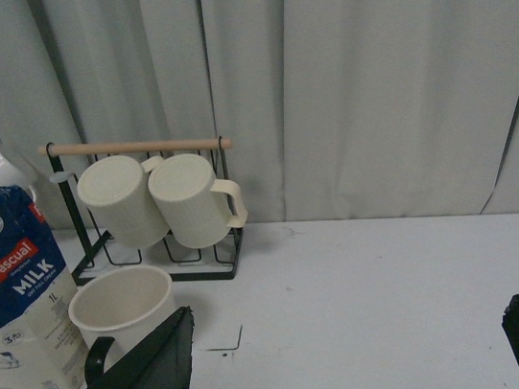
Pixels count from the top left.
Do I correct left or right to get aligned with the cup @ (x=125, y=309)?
left

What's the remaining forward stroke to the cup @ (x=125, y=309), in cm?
approximately 23.9 centimeters

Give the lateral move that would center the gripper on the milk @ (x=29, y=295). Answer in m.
0.238 meters to the left

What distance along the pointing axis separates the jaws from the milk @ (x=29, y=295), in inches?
approximately 6.6 inches

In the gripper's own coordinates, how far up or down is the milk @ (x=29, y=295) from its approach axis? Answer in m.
0.142 meters down

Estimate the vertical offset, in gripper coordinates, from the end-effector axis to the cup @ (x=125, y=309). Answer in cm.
22.4 centimeters down

